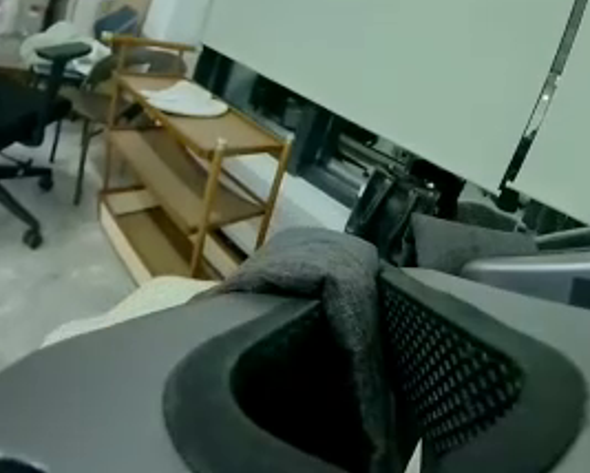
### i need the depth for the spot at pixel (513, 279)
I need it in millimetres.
134 millimetres

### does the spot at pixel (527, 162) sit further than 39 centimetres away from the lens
yes

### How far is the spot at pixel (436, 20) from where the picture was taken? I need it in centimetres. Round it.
86 centimetres

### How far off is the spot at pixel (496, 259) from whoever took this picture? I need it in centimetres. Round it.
15 centimetres

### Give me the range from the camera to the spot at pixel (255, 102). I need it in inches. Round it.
84 inches

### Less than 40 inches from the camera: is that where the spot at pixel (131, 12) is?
no

